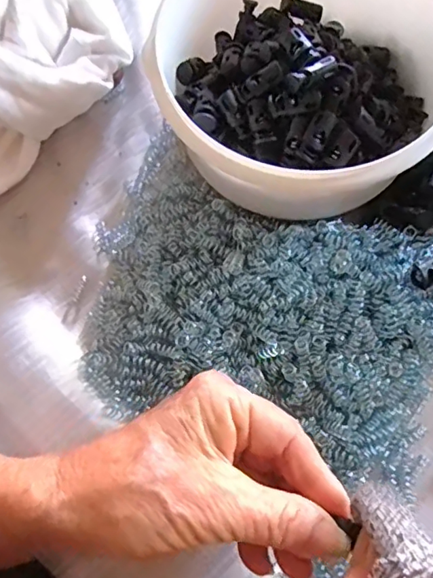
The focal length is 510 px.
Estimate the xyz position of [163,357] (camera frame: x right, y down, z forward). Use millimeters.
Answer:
(-29, 37, 283)

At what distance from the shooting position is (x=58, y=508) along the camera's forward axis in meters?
0.194

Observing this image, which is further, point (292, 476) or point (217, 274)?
point (217, 274)

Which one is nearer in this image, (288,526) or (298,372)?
(288,526)

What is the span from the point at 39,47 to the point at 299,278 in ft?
0.662

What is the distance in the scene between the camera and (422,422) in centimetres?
28.6

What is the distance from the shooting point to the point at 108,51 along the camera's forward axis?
312 mm

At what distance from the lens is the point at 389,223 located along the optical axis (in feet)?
0.962

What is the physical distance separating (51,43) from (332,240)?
204 mm

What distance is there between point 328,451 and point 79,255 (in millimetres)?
180

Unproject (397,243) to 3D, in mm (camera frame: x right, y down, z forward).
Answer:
(103, -26, 288)

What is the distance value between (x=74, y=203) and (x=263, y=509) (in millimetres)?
213

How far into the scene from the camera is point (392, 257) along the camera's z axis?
0.929ft

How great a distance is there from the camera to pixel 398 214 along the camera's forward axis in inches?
11.57

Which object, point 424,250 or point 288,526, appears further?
point 424,250

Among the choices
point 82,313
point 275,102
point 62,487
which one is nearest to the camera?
point 62,487

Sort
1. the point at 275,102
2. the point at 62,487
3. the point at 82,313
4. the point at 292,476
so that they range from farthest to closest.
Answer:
the point at 82,313 → the point at 275,102 → the point at 292,476 → the point at 62,487

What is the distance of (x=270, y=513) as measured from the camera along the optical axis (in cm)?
20.4

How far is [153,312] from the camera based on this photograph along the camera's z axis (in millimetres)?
289

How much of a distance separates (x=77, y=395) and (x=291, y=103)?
191mm

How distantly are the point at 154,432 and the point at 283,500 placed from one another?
59 mm

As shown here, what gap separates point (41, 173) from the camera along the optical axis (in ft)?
1.078

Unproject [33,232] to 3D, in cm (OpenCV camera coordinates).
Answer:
(-11.2, -3.5, 31.6)
